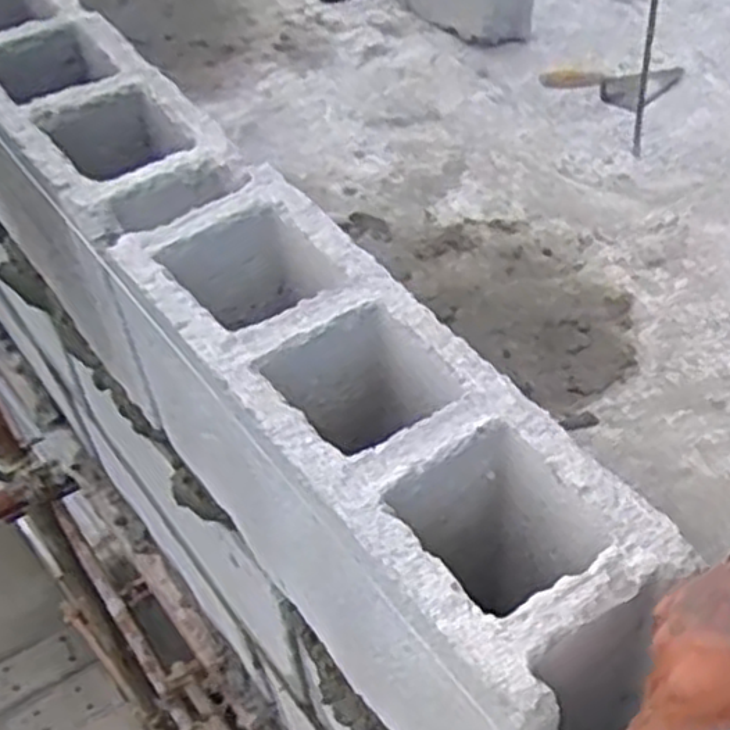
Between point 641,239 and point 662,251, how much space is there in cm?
4.0

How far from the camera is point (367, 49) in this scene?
189.4 cm

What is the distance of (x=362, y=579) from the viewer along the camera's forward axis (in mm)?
439

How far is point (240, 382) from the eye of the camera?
1.604 ft

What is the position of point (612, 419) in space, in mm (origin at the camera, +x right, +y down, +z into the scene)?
(324, 71, 1227)

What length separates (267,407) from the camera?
47.5 centimetres

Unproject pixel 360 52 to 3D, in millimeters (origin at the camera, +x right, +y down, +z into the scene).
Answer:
(-3, -573, 1882)

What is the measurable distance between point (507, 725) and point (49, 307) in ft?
1.972

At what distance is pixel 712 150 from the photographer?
161.4cm

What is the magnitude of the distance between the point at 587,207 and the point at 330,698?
3.708 feet

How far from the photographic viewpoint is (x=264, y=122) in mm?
1717

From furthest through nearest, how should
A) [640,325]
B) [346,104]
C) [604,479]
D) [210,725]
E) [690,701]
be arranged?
[210,725]
[346,104]
[640,325]
[604,479]
[690,701]

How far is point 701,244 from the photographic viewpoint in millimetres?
1450

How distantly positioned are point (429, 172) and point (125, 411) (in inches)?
39.04

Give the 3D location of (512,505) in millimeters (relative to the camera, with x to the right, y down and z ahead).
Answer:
(76, 73, 485)

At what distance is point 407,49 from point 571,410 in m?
0.923

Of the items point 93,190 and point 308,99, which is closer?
point 93,190

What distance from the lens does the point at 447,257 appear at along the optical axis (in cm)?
147.5

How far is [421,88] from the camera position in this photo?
1.776m

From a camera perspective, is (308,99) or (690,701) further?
(308,99)

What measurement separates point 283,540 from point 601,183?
118.8 centimetres

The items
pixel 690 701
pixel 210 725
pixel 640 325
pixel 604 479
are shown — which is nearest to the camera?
pixel 690 701

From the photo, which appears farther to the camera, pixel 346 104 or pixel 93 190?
pixel 346 104
